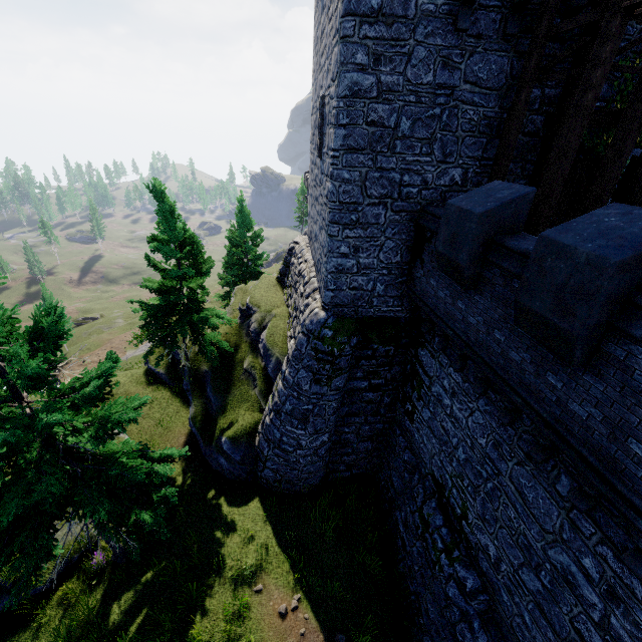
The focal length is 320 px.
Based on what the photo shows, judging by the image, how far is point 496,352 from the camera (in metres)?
7.14

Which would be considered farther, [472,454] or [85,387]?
[472,454]

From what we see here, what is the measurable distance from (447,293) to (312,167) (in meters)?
10.6

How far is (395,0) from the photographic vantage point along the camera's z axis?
7668 millimetres

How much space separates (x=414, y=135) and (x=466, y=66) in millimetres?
1968

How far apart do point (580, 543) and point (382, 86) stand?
11073 millimetres

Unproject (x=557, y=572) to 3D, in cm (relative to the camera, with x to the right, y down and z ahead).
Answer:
(475, 505, 645)

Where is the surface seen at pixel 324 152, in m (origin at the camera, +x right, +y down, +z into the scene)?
(0.12, -5.84, 11.15)

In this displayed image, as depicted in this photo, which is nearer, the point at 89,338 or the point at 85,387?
the point at 85,387

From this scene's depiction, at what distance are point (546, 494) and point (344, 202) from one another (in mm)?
8820

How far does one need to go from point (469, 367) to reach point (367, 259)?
183 inches

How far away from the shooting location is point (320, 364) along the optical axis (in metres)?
11.6

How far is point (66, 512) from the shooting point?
25.1 feet

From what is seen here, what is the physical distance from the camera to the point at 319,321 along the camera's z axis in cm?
1144

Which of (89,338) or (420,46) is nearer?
(420,46)

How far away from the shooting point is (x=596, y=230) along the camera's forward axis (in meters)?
4.85

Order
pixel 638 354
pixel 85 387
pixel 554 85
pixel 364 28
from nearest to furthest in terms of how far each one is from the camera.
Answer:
1. pixel 638 354
2. pixel 85 387
3. pixel 364 28
4. pixel 554 85

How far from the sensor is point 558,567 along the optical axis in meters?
6.42

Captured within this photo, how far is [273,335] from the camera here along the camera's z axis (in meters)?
15.6

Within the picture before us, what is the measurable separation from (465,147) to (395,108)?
2417mm

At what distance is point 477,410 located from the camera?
28.2 feet

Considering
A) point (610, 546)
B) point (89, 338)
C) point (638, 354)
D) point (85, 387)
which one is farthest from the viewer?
point (89, 338)

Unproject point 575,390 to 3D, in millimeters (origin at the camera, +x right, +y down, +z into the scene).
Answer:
(4255, 1167, 5371)
